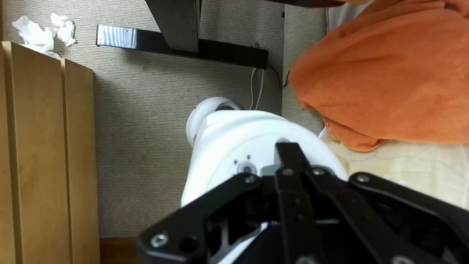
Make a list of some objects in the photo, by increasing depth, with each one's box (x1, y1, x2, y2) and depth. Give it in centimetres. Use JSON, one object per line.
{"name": "white plastic appliance", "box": [181, 97, 348, 264], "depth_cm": 19.0}
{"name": "orange blanket", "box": [290, 0, 469, 151], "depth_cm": 45.3}
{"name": "black table leg", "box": [145, 0, 198, 52], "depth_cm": 62.6}
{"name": "crumpled white tissue", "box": [318, 127, 328, 140], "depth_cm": 66.1}
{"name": "wooden cabinet", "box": [0, 42, 99, 264], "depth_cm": 70.9}
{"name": "black table leg", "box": [96, 25, 268, 69], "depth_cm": 98.7}
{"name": "crumpled white tissue", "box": [12, 16, 60, 59], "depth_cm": 100.8}
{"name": "crumpled white tissue", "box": [51, 13, 76, 47], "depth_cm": 103.2}

